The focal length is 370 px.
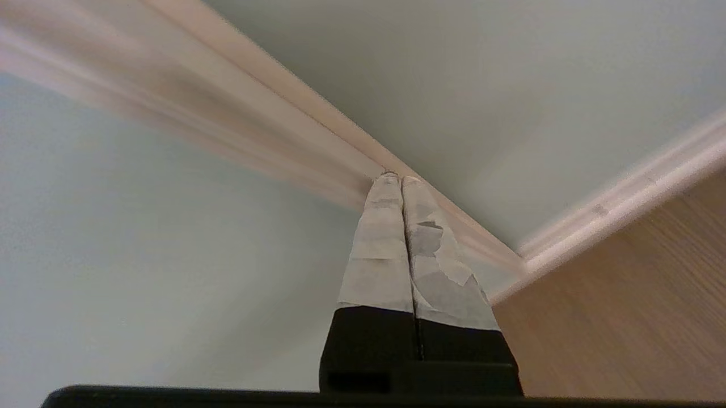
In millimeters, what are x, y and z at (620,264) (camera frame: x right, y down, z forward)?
(460, 109, 653)

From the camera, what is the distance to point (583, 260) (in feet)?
2.23

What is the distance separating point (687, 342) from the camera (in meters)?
0.59

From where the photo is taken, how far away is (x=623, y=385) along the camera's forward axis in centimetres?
60.8

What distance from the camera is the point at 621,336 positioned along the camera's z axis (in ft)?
2.05

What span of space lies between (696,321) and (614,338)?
12.0cm

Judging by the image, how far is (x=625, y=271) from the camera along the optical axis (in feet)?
2.12

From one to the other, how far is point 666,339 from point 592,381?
0.448 feet

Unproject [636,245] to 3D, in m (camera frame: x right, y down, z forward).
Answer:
(0.487, 0.074, 0.650)

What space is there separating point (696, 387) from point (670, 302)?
0.13 metres

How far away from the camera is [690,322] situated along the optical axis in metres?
0.59

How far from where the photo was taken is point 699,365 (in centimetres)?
57.4

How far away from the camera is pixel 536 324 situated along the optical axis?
0.69m

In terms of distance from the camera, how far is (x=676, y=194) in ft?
2.11

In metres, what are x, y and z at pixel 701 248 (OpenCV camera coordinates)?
(0.566, 0.075, 0.610)
